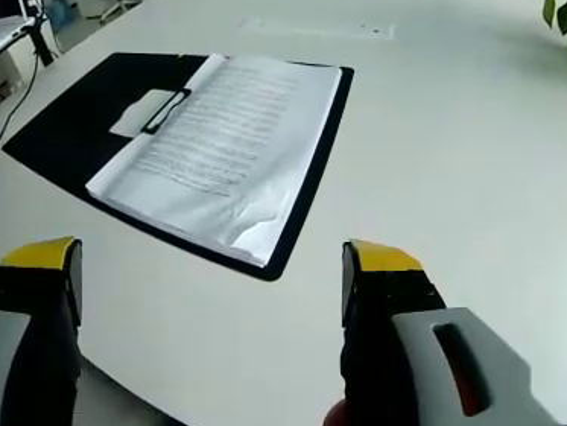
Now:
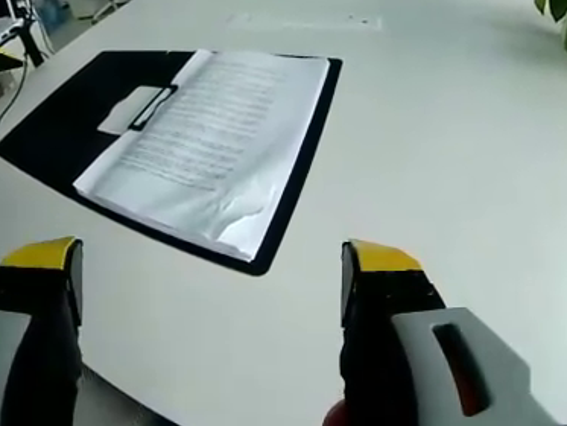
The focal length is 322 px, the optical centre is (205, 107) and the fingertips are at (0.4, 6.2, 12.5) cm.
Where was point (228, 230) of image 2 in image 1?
[243, 236]
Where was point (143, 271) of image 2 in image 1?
[153, 274]
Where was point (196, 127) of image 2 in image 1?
[210, 132]
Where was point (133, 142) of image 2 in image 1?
[146, 145]
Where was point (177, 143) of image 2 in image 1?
[190, 148]
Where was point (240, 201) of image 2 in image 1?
[255, 208]
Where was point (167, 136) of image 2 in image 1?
[181, 140]
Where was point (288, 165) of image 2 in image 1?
[300, 172]
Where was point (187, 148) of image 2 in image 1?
[201, 153]
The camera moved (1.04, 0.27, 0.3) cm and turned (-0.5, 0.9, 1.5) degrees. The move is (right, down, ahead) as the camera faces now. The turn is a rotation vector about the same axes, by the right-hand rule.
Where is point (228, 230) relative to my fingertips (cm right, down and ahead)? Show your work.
Same point in image 1: (243, 236)
Lens distortion: too large to triangulate
Depth ≈ 24.6 cm
Right of the camera ≈ 1.9 cm
Down from the camera ≈ 9.9 cm
Offset = (right, down, depth) - fingertips = (1.9, 9.9, 24.6) - (0.4, 6.2, 12.5) = (1.5, 3.7, 12.1) cm
Between the fingers? no
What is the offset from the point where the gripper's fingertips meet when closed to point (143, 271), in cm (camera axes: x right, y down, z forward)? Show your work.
Same point in image 1: (153, 274)
Lens distortion: too large to triangulate
Depth ≈ 24.4 cm
Right of the camera ≈ -5.2 cm
Down from the camera ≈ 13.9 cm
Offset = (right, down, depth) - fingertips = (-5.2, 13.9, 24.4) - (0.4, 6.2, 12.5) = (-5.6, 7.7, 11.9) cm
Between the fingers? no
